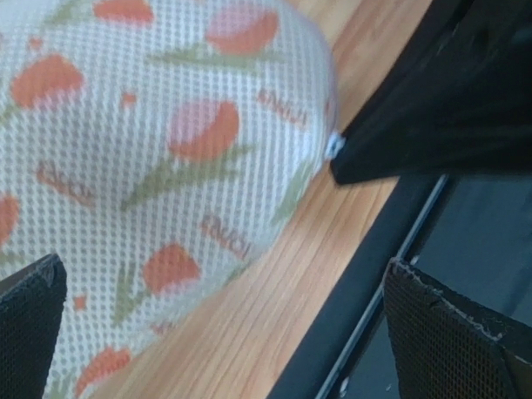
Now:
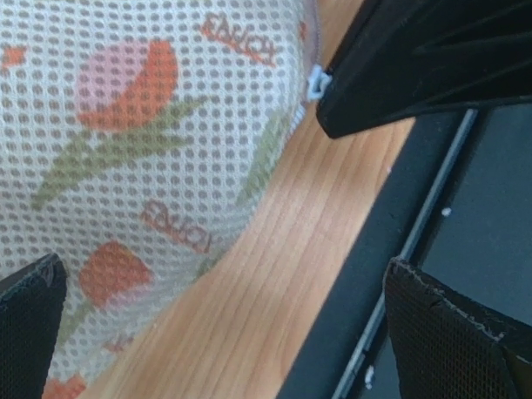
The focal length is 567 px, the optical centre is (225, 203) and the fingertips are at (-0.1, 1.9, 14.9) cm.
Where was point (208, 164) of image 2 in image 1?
[253, 192]
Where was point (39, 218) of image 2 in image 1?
[123, 218]
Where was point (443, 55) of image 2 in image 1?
[427, 137]
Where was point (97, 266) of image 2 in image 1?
[158, 261]
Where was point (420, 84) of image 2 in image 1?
[408, 155]
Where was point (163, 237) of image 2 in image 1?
[214, 243]
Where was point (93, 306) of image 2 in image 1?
[150, 292]
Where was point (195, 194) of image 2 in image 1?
[242, 213]
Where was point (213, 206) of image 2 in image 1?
[253, 224]
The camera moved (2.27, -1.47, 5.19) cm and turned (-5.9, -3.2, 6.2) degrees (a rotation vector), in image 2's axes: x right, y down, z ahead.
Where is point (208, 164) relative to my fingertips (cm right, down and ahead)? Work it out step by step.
Same point in image 1: (253, 192)
Lens distortion: small
Corrected for the turn = (253, 192) rotated by (5.9, 3.2, -6.2) degrees = (281, 128)
Shift in x = 281 − 208 = 73 px
Pixels from centre = 281 − 225 = 56 px
Depth = (focal length × move right − pixels from centre × move ahead) / shift = (567 × 2.27 − 56 × 5.19) / 73 = (1287.09 − 290.64) / 73 = 996.45 / 73 = 13.7 cm
Right of the camera = (x − centre x) × depth / focal length = (208 − 225) × 13.7 / 567 = -0.4 cm
Down from the camera = (y − centre y) × depth / focal length = (164 − 203) × 13.7 / 567 = -0.9 cm
Offset = (right, down, depth) − fingertips = (-0.4, -0.9, 13.7) − (-0.1, 1.9, 14.9) = (-0.3, -2.8, -1.2) cm
If I closed now, would that point be between the fingertips? no
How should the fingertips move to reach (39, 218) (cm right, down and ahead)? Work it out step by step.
Same point in image 1: (123, 218)
Lens distortion: small
Corrected for the turn = (123, 218) rotated by (5.9, 3.2, -6.2) degrees = (154, 169)
Shift in x = 154 − 39 = 115 px
Pixels from centre = 154 − 225 = -71 px
Depth = (focal length × move right − pixels from centre × move ahead) / shift = (567 × 2.27 − (-71) × 5.19) / 115 = (1287.09 − (-368.49)) / 115 = 1655.58 / 115 = 14.4 cm
Right of the camera = (x − centre x) × depth / focal length = (39 − 225) × 14.4 / 567 = -4.7 cm
Down from the camera = (y − centre y) × depth / focal length = (218 − 203) × 14.4 / 567 = 0.4 cm
Offset = (right, down, depth) − fingertips = (-4.7, 0.4, 14.4) − (-0.1, 1.9, 14.9) = (-4.6, -1.5, -0.5) cm
If I closed now, would that point be between the fingertips? maybe
